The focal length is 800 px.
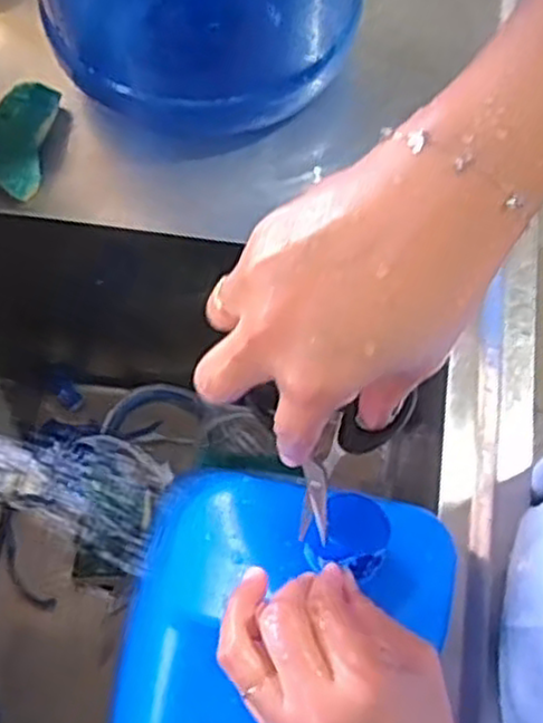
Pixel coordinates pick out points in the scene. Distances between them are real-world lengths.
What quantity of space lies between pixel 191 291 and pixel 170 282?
0.030 meters

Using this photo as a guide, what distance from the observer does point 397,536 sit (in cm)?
43.0

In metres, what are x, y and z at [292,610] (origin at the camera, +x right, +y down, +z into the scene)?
(0.009, 0.106, 0.337)

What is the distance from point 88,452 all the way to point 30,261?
0.260 m

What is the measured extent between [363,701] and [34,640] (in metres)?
0.663

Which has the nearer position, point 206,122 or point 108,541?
point 206,122

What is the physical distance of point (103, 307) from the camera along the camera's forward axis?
3.402 ft

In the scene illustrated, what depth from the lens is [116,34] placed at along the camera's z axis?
1.879ft

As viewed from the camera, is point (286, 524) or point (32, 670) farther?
point (32, 670)

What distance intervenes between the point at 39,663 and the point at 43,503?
179 millimetres

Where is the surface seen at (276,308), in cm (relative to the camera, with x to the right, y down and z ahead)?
(0.2, -1.8, 28.4)

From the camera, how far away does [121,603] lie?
85.5 centimetres

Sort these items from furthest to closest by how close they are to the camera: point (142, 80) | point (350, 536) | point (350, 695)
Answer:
point (142, 80)
point (350, 536)
point (350, 695)

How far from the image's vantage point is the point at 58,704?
34.30 inches

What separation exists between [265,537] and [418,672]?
4.06 inches

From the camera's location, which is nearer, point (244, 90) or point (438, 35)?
point (244, 90)

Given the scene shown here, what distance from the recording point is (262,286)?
0.943ft

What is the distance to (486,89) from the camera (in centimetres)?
27.4

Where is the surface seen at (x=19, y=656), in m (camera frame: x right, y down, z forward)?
(-0.275, 0.324, 0.868)

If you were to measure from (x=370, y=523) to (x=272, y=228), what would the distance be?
0.173 metres

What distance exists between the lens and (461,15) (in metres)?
0.741

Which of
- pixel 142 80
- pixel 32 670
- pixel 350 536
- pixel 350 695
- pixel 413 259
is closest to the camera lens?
pixel 413 259

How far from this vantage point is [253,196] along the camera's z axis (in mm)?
649
